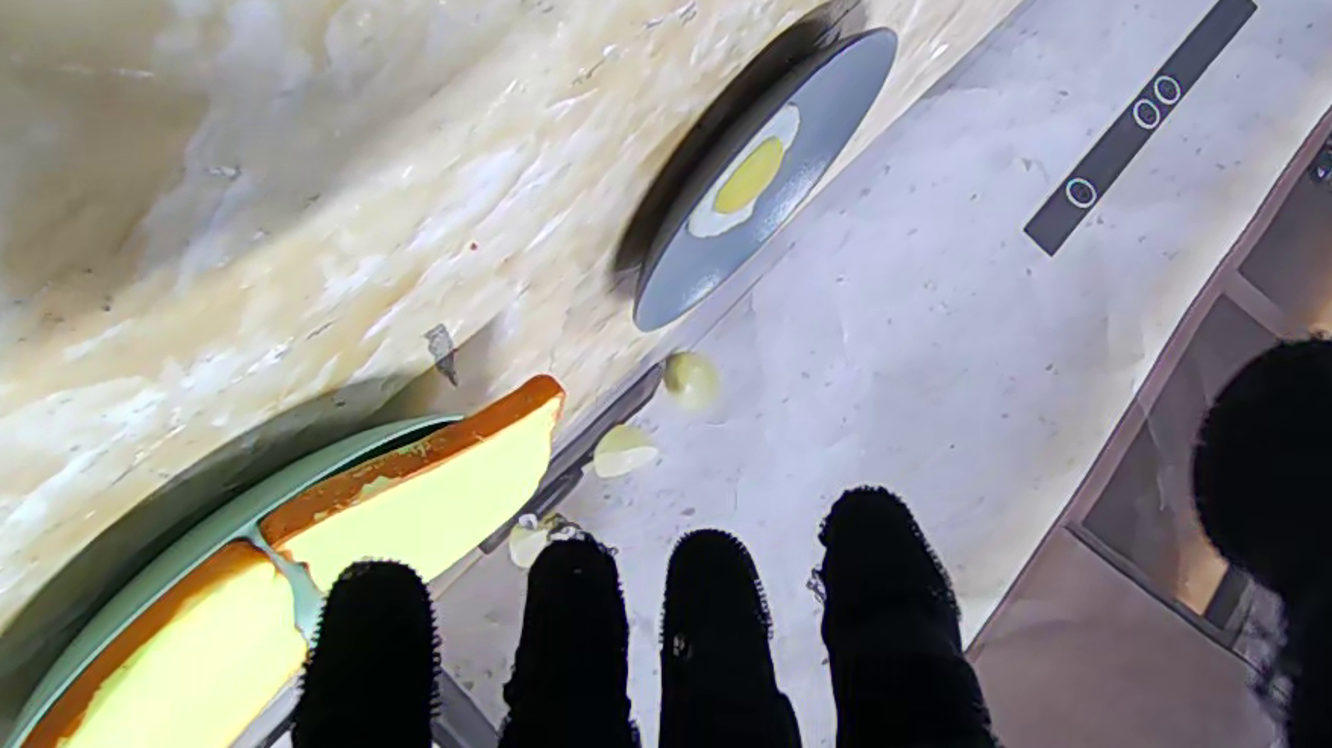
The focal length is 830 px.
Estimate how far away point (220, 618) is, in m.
0.247
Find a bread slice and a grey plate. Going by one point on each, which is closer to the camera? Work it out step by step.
Bread slice: pixel (185, 675), depth ≈ 24.9 cm
Grey plate: pixel (833, 103), depth ≈ 41.1 cm
Comparison: 24.9 < 41.1
Closer: bread slice
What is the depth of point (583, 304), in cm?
37.9
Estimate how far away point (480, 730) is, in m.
0.503
